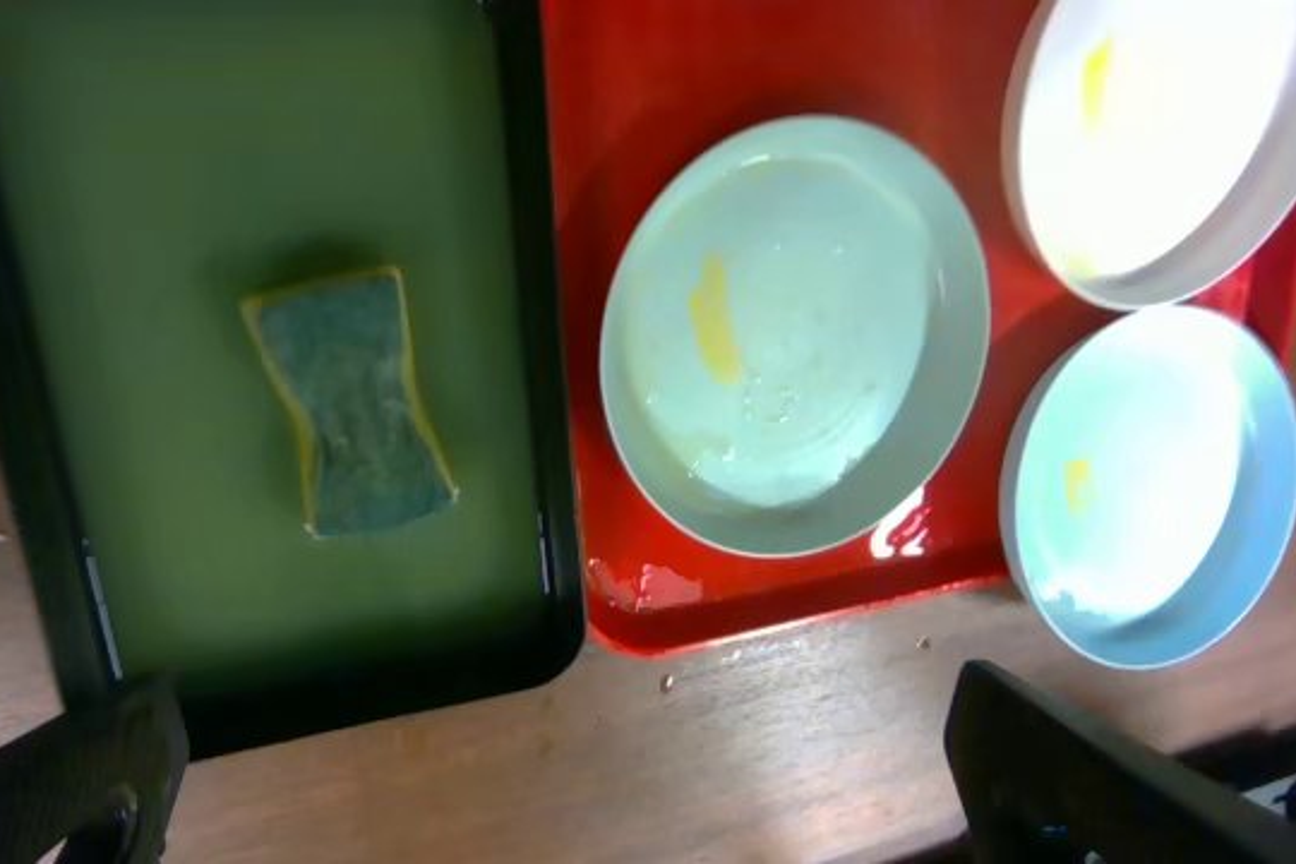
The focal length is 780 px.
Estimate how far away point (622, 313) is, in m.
0.32
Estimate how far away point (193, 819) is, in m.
0.32
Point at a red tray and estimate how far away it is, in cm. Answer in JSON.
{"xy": [673, 70], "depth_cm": 30.8}
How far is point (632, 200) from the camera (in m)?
0.32
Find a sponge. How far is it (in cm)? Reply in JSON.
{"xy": [332, 322], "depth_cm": 27.2}
